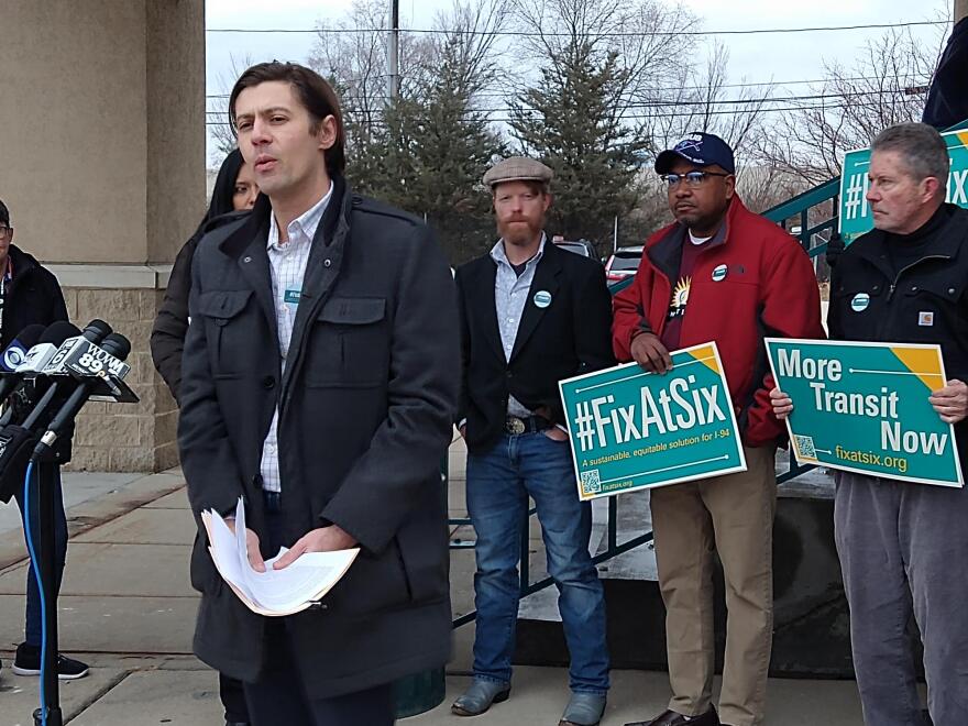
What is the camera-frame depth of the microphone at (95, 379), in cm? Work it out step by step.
Opposite edges: (32, 458), (136, 395)
Physical size across the line of sight ≈ 33.0 cm
Apparent size = √((136 − 32)² + (458 − 395)²) = 122 px
Focal length ≈ 1230 px
Distance from the camera = focal length × physical size / apparent size = 1230 × 33.0 / 122 = 332.7 cm
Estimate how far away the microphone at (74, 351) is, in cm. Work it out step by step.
Opposite edges: (46, 370), (108, 324)
Physical size across the line of sight ≈ 20.8 cm
Apparent size = √((108 − 46)² + (370 − 324)²) = 77 px
Distance from the camera = focal length × physical size / apparent size = 1230 × 20.8 / 77 = 332.3 cm
